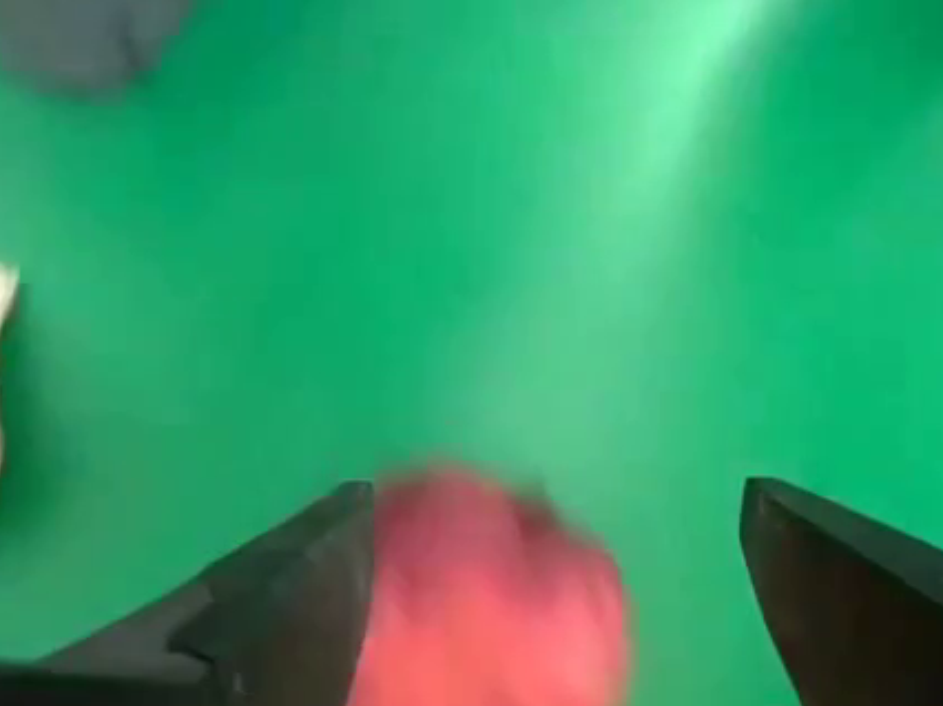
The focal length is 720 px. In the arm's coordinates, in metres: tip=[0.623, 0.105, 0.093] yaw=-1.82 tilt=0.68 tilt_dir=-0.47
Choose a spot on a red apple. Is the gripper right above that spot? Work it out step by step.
Red apple: pixel (481, 651)
Where the gripper would land: (516, 535)
Error right in the image ≈ -0.007 m
Error up in the image ≈ -0.020 m
Image right, in the arm's axes = (cos(yaw), sin(yaw)) = (cos(-1.82), sin(-1.82)) = (-0.247, -0.969)
Image up, in the arm's axes = (-sin(yaw), cos(yaw)) = (0.969, -0.247)
Move = error right * image right + error up * image up = -0.007 * (-0.247, -0.969) + (-0.020) * (0.969, -0.247) = (-0.018, 0.012) m
New position = tip + move = (0.623, 0.105) + (-0.018, 0.012) = (0.605, 0.117) m
Length of the move = sqrt((-0.018)^2 + 0.012^2) = 0.022 m
Lined up (within 0.02 m)? 0.022 >= 0.02, so no
